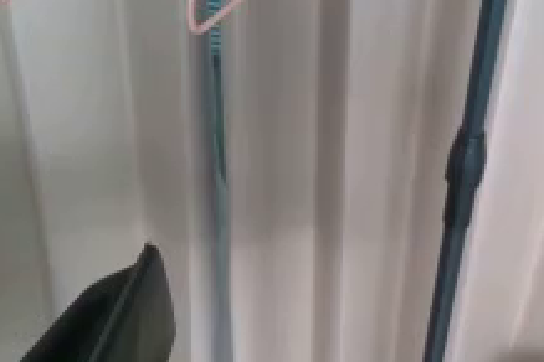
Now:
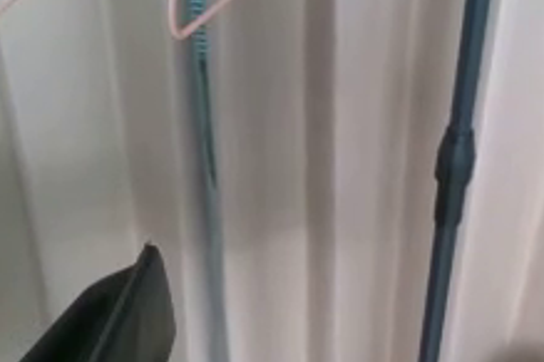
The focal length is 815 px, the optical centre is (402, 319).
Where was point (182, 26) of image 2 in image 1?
[200, 20]
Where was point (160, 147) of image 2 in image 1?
[170, 141]
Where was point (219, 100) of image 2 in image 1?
[231, 96]
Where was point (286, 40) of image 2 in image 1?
[300, 39]
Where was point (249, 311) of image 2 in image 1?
[255, 307]
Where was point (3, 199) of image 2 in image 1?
[13, 189]
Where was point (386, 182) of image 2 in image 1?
[395, 182]
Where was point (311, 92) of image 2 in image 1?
[323, 91]
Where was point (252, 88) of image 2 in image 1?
[264, 85]
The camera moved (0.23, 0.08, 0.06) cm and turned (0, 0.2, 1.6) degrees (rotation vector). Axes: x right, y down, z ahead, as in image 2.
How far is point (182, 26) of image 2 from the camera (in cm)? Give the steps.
Match in image 1: (200, 20)
Lens distortion: small
With the camera's turn undone = (200, 20) rotated by (0, -0.2, -1.6) degrees = (189, 26)
Parallax in x = 189 - 182 = 7 px, too small to triangulate
Estimated depth ≈ 94.0 cm
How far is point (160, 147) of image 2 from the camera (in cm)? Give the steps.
Match in image 1: (170, 141)
Lens distortion: small
With the camera's turn undone = (170, 141) rotated by (0, -0.2, -1.6) degrees = (162, 147)
Parallax in x = 162 - 160 = 2 px, too small to triangulate
Estimated depth ≈ 106.1 cm
